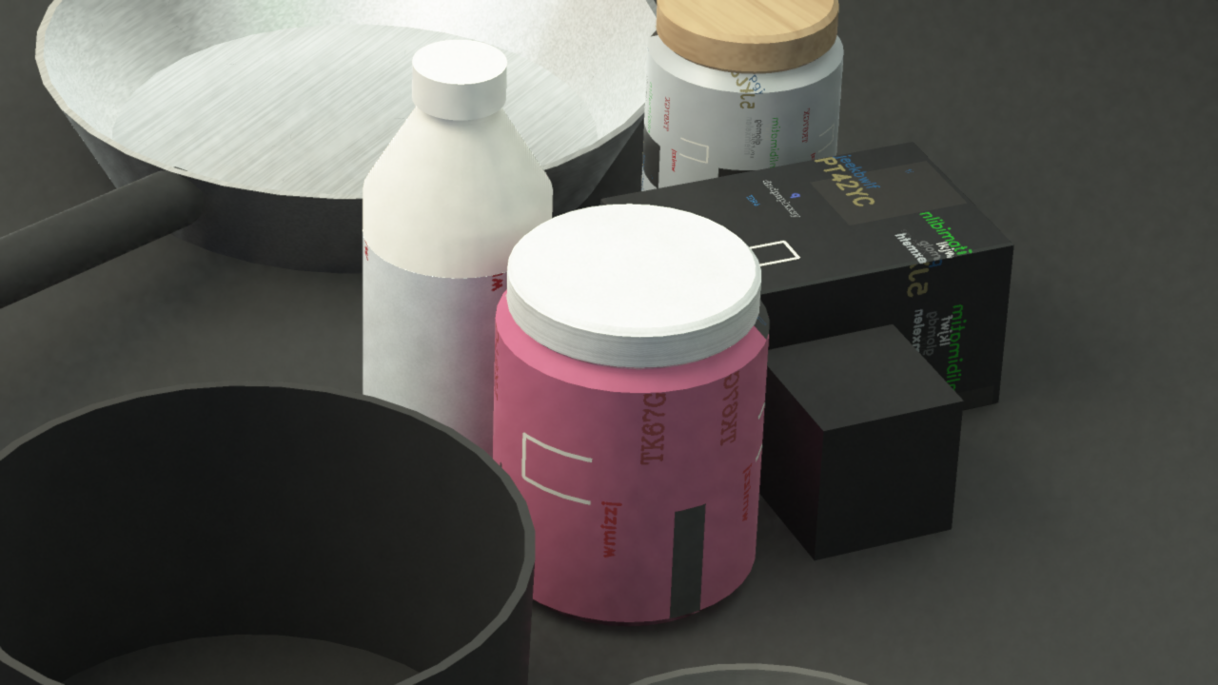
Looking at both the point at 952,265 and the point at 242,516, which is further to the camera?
the point at 952,265

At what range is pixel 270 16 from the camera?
1606mm

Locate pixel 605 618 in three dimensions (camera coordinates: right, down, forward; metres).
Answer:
(-0.001, 0.087, 1.267)

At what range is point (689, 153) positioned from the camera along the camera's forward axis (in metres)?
1.418

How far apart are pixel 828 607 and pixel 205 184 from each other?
11.36 inches

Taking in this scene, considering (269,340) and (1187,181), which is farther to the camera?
(1187,181)

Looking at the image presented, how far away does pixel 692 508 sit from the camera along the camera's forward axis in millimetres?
1251

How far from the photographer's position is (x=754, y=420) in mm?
1257

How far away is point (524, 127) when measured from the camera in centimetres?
154.4

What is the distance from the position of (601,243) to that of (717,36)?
15.9 centimetres

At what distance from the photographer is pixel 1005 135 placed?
1.560m

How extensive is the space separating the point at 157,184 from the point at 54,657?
0.240m

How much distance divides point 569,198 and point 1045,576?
264 mm

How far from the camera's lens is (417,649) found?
1.241 meters

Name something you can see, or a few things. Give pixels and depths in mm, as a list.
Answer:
- bottle [446, 239]: 1271 mm
- cube [858, 442]: 1292 mm

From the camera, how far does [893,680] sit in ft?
4.120

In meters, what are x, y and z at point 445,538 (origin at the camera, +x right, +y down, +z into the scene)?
(-0.049, 0.059, 1.212)

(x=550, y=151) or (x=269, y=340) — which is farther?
(x=550, y=151)
